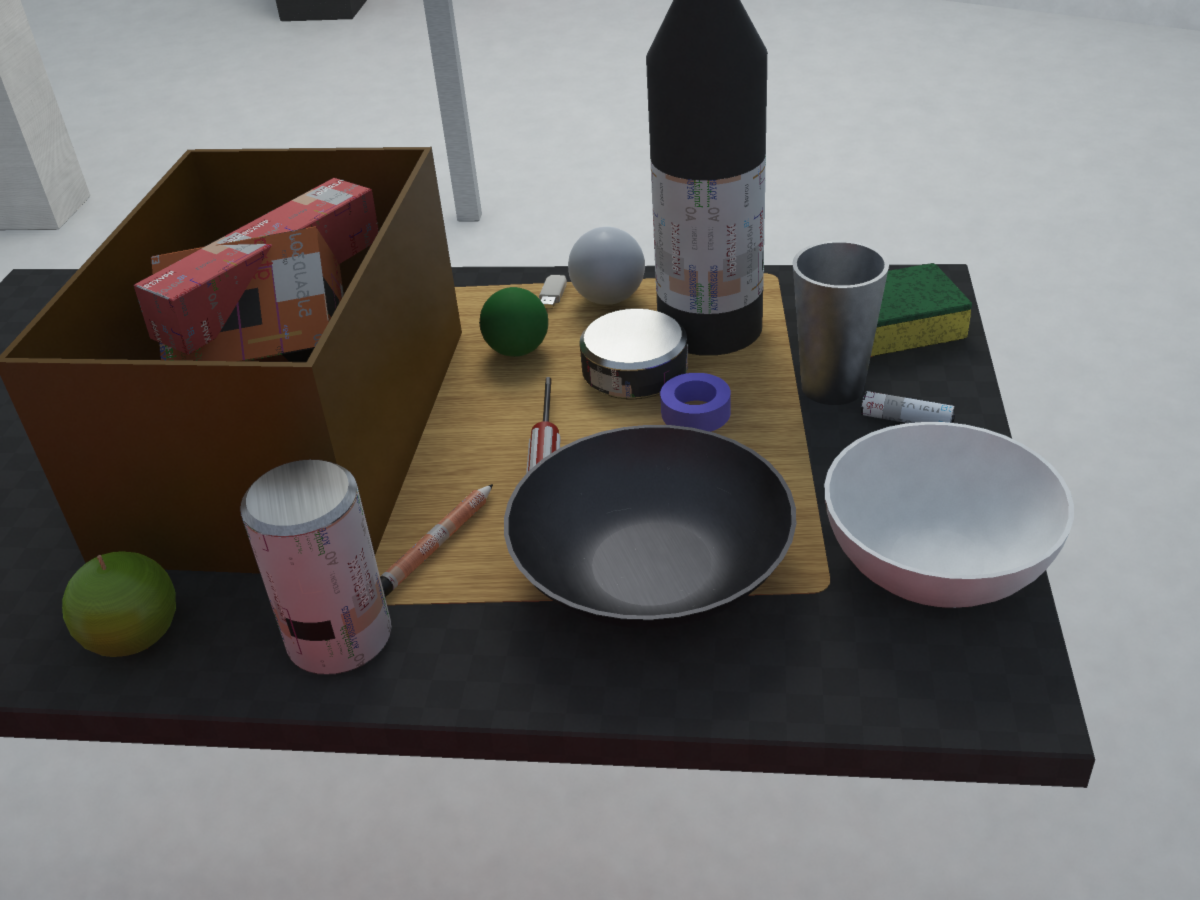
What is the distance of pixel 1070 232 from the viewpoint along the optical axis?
2.300m

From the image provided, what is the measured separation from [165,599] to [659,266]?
0.451 metres

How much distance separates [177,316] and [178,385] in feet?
0.294

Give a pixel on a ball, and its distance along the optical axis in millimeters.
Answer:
(513,321), 962 millimeters

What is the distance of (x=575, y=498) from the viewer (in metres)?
0.823

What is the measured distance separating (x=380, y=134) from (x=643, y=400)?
2148mm

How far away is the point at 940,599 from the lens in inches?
27.83

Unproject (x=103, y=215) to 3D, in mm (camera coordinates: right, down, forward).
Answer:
(-1086, -513, 2641)

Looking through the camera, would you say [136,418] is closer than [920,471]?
Yes

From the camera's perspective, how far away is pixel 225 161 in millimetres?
957

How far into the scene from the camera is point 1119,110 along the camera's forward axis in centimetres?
271.4

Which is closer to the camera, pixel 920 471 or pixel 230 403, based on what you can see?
pixel 230 403

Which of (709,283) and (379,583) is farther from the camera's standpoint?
(709,283)

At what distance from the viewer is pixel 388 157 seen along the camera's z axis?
937 mm

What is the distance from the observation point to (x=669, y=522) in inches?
32.33

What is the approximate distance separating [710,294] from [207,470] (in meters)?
0.406

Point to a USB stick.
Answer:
(553, 290)

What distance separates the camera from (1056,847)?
1.282 metres

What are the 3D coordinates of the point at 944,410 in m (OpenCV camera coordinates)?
(0.251, -0.029, 0.878)
